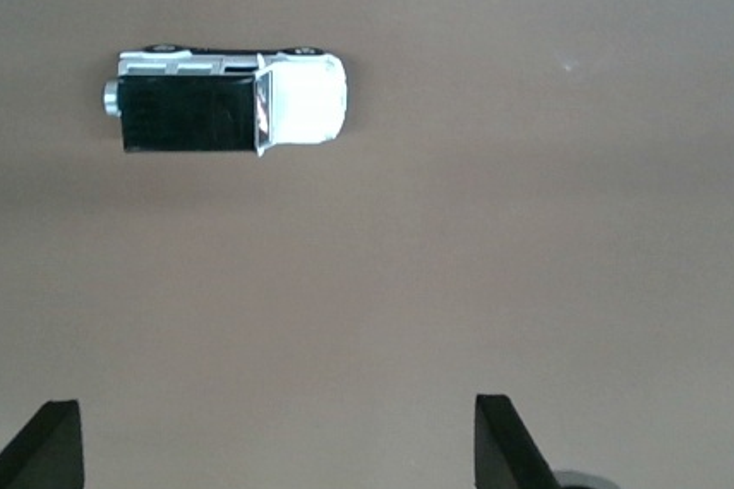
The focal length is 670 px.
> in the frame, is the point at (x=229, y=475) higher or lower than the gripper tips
lower
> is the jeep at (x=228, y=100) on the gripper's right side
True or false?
false
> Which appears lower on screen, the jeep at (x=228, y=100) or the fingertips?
the fingertips
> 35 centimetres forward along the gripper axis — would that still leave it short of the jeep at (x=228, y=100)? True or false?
false
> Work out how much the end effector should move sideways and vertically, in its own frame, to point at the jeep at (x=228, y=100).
left by 4.0 centimetres, up by 7.6 centimetres
